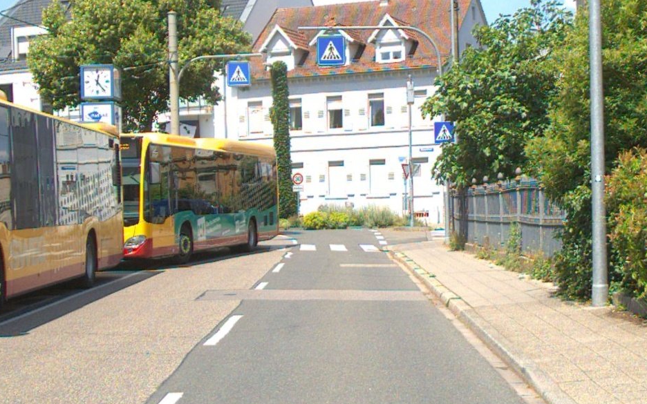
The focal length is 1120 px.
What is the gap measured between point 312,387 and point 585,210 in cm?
615

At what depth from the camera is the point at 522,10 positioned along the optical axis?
28.4 m

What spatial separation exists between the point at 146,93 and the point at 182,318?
1215 inches

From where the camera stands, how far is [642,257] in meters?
11.7

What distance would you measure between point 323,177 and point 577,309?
5165cm

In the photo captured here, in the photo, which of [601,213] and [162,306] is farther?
[162,306]

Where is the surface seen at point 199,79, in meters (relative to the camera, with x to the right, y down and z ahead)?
(-4.81, -4.57, 43.54)

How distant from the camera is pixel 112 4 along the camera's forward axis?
41.8m

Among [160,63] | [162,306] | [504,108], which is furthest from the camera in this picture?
[160,63]

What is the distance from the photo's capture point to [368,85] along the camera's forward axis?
63.6m

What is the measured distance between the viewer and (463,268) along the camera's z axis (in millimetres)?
22015

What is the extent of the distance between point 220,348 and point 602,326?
4.05 meters

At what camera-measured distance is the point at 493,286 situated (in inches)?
693

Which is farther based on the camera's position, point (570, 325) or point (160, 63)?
point (160, 63)

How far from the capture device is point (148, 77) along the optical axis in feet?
140

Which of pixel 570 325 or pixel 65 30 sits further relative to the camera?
pixel 65 30

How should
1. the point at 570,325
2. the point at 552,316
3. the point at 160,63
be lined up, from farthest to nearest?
the point at 160,63 > the point at 552,316 > the point at 570,325

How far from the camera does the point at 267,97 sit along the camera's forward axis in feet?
217

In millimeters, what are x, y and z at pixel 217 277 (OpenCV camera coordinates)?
(-2136, 1444, 22595)

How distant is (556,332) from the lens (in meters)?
11.8

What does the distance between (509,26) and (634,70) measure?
50.9 ft

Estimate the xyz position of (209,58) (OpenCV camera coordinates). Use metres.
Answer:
(-4.37, -5.30, 43.20)

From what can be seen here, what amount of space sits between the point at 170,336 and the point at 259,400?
174 inches
